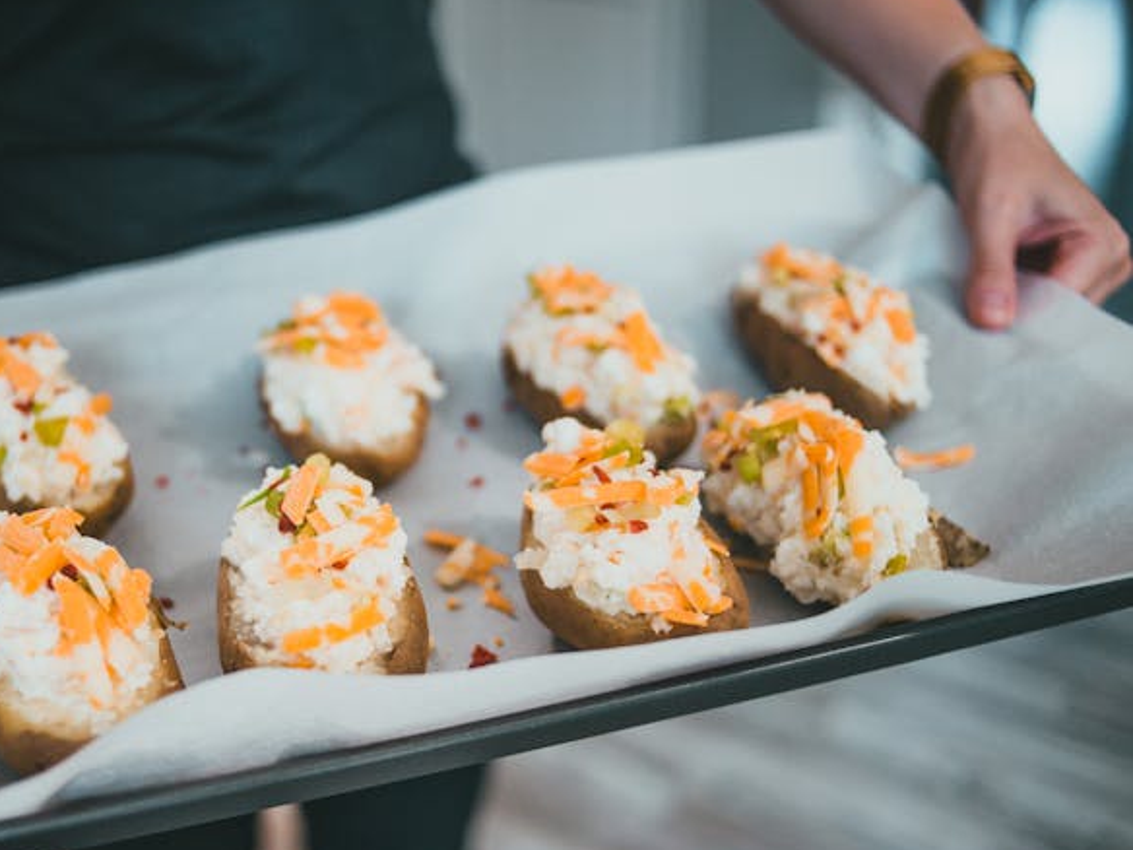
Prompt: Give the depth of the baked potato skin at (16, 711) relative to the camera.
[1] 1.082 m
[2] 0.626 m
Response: 2

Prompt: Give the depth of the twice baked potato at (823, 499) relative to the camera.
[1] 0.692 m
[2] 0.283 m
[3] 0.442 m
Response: 1

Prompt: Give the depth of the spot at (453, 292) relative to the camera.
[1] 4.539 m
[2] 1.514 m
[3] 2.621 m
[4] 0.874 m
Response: 4

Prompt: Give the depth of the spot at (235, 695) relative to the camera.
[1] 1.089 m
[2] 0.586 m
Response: 2

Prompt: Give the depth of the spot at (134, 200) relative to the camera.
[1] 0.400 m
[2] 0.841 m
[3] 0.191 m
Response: 2

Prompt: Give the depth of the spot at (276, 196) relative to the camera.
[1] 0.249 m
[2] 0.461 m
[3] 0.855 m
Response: 3

